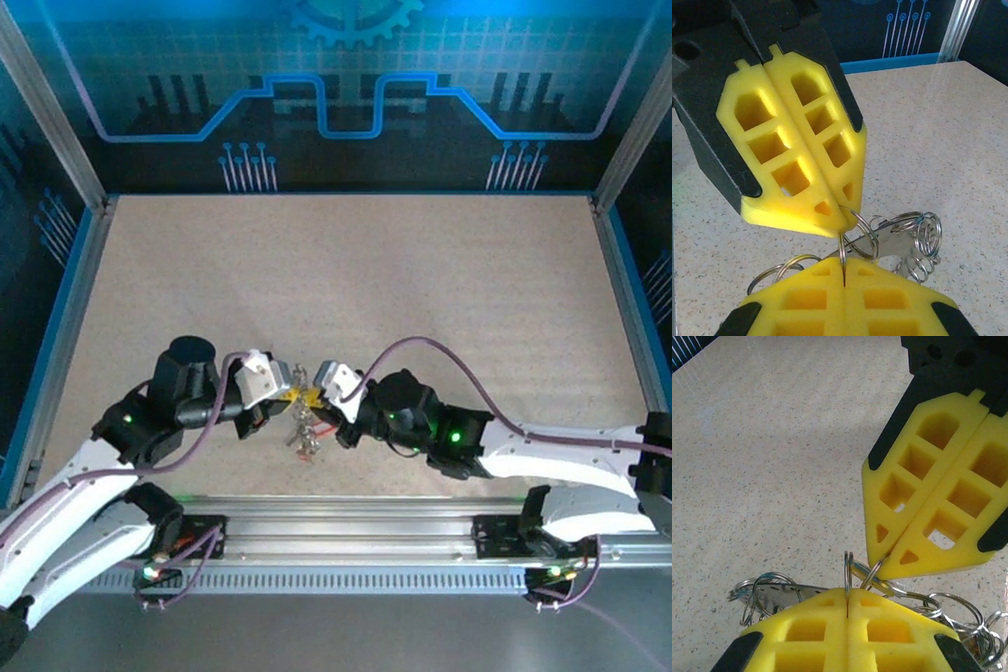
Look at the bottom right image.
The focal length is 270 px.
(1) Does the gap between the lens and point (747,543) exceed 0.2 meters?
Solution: yes
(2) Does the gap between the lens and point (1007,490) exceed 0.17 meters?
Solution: no
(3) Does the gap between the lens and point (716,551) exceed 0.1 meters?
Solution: yes
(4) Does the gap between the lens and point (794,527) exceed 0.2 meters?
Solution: yes
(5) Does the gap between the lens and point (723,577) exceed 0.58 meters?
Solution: no
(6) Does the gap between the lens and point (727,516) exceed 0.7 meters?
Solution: no
